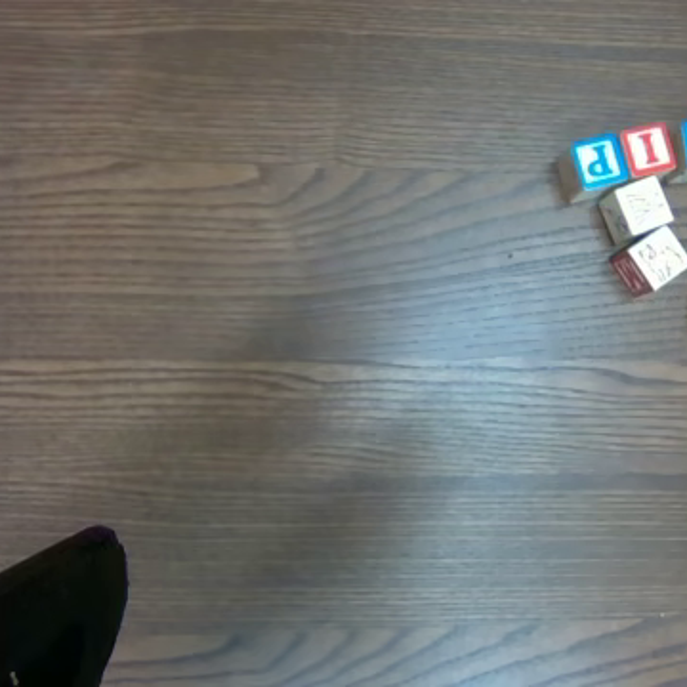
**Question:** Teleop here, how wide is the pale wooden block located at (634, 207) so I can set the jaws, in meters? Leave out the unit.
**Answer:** 0.039

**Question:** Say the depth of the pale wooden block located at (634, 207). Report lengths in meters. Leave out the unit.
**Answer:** 0.377

